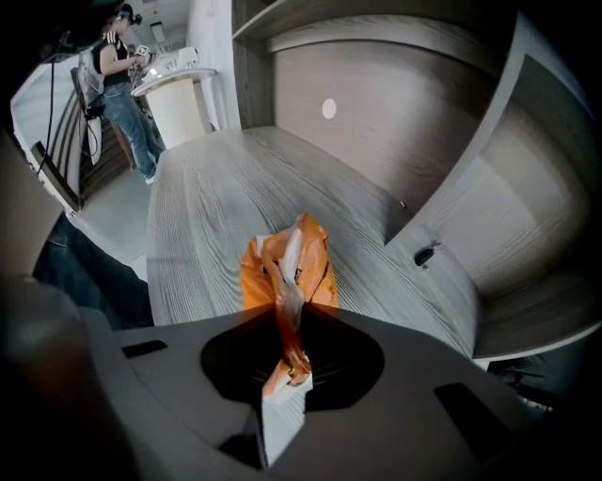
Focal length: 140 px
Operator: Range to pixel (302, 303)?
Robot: Seen from the camera, pixel (302, 303) lies at a depth of 3.9 inches.
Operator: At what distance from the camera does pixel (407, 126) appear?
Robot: Pixel (407, 126) has a depth from the camera of 6.8 inches.
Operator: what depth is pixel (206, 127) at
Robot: Seen from the camera, pixel (206, 127) lies at a depth of 42.5 inches.
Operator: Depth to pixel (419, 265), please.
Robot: In this image, the depth of pixel (419, 265) is roughly 6.8 inches.
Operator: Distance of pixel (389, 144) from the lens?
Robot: Seen from the camera, pixel (389, 144) lies at a depth of 8.5 inches.
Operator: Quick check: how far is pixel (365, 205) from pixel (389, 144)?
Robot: A straight line from pixel (365, 205) to pixel (389, 144) would be 5.3 inches long.
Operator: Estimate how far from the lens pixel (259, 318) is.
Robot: The distance from the camera to pixel (259, 318) is 2.9 inches.
